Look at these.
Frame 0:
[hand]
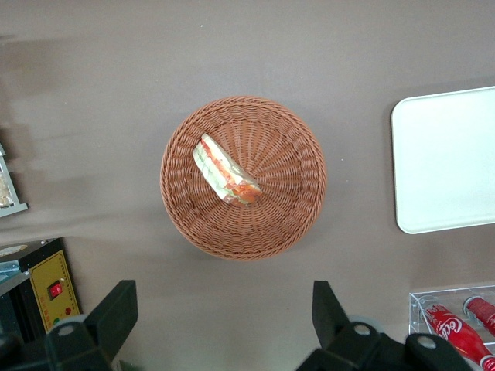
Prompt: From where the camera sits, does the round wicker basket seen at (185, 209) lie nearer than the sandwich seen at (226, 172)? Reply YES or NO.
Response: NO

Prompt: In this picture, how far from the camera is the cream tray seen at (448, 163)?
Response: 58.2 cm

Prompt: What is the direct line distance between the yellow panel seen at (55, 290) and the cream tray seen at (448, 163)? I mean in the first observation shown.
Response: 79.0 cm

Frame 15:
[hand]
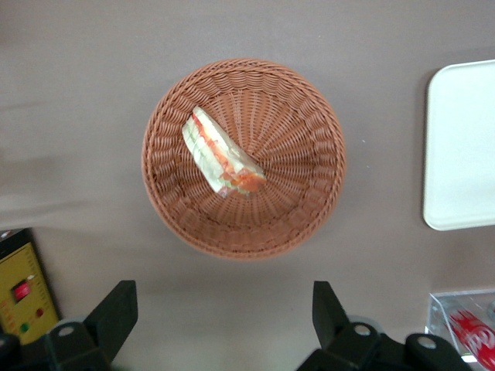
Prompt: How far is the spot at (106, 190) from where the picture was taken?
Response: 49.8 cm

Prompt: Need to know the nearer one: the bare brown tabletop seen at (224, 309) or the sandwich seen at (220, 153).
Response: the sandwich

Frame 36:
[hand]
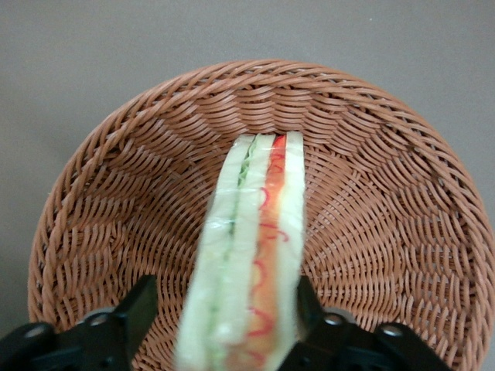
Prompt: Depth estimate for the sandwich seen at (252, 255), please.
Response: 14.9 cm

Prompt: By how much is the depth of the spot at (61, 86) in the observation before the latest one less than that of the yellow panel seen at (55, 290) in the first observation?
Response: 10.2 cm

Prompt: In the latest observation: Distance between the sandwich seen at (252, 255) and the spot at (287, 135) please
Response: 9.4 cm

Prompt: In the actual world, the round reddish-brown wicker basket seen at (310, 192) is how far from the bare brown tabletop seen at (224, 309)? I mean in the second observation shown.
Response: 27.5 cm

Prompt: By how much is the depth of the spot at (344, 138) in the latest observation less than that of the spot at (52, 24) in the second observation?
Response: 22.6 cm

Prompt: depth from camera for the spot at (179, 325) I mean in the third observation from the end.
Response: 64.0 cm

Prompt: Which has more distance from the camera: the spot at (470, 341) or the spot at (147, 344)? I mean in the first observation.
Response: the spot at (147, 344)

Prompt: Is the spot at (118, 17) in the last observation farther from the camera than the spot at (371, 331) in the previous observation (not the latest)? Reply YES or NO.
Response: YES

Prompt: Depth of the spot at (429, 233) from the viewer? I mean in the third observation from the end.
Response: 60.9 cm

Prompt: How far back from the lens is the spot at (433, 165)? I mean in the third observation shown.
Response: 17.9 cm

